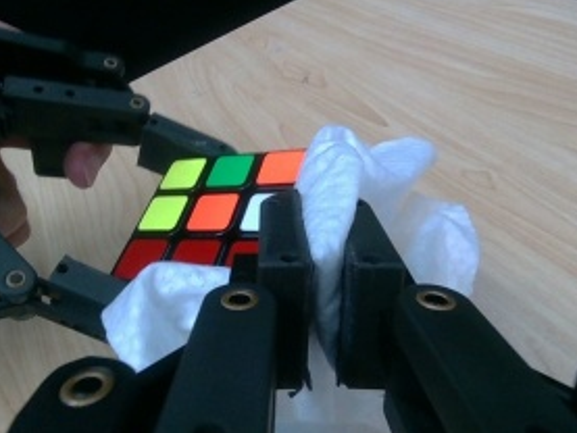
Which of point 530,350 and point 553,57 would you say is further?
point 553,57

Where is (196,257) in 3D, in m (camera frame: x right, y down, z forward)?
(-0.026, 0.011, 0.127)

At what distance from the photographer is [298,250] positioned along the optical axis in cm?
7.9

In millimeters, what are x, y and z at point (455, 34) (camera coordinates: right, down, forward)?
(130, -144, 359)

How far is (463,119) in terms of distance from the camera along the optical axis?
29.1cm

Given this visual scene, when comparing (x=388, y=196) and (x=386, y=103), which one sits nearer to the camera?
(x=388, y=196)

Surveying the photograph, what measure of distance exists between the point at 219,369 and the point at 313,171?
0.196 feet

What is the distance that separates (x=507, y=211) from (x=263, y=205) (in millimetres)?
183

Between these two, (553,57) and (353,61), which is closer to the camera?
(553,57)

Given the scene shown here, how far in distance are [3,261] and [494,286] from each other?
19.5cm

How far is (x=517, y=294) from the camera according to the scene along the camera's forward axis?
0.675 feet

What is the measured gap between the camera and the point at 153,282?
96 millimetres

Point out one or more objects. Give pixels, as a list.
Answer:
- white wipe (371, 196)

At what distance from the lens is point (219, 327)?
0.064 m

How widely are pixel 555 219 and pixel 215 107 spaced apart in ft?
0.825

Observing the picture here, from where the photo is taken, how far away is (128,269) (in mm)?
133

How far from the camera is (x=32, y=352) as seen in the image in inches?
9.45

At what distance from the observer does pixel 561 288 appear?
203 millimetres
